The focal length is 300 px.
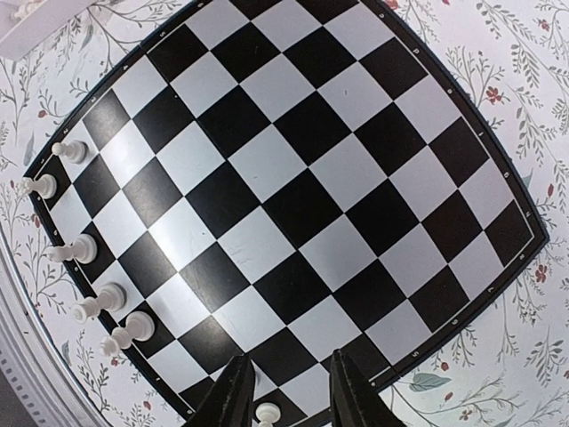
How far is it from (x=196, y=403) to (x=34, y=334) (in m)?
0.18

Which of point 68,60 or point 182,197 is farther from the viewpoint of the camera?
point 68,60

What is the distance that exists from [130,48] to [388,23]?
0.18 m

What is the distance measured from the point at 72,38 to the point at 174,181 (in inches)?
7.04

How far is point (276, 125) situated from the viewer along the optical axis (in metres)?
0.16

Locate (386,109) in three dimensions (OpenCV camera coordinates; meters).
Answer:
(0.057, -0.057, 0.159)

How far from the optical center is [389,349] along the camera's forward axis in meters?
0.16

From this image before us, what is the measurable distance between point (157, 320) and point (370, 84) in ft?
0.63

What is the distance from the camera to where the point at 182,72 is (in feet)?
0.54

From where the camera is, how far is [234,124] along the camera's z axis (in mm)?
164

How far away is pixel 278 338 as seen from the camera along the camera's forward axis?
0.545 feet

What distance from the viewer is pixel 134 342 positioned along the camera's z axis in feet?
0.56

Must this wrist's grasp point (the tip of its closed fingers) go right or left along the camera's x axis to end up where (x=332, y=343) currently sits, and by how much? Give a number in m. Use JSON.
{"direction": "right", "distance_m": 0.026}

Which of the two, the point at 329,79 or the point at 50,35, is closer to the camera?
the point at 329,79

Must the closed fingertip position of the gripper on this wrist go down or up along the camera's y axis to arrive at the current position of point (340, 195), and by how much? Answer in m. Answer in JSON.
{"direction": "up", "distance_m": 0.061}

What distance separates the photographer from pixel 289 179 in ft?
0.54

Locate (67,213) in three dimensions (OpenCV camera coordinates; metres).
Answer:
(-0.152, 0.002, 0.173)

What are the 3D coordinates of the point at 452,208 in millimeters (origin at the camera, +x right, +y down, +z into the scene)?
(96, -2, 158)

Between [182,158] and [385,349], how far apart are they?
0.16 meters

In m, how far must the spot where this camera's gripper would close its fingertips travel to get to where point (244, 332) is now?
0.08

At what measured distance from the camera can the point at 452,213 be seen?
0.16 meters

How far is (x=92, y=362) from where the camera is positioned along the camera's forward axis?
19.4 centimetres

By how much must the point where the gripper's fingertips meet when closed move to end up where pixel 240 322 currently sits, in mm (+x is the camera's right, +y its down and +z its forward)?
(-28, 12, 74)

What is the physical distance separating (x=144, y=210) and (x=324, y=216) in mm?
106
